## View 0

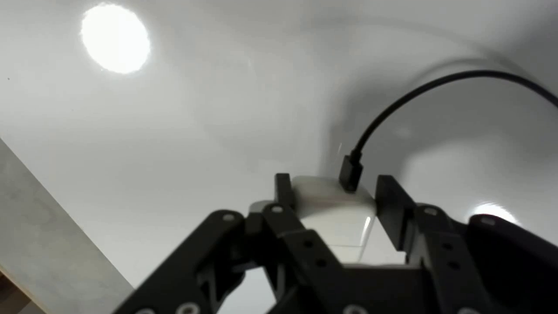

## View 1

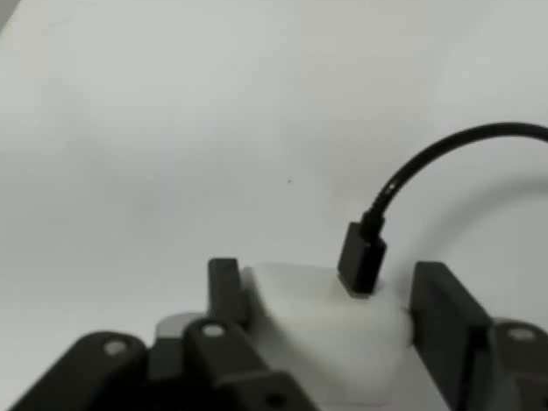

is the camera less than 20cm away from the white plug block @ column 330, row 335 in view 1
yes

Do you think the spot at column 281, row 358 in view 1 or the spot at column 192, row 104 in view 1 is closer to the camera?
the spot at column 281, row 358 in view 1

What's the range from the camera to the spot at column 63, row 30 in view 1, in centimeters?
roughly 23.5cm

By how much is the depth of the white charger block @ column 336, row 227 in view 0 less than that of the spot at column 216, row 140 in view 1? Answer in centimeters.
7.5cm

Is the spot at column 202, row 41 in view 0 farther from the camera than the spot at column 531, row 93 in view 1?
no

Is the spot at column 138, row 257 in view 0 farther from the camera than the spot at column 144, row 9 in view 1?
yes

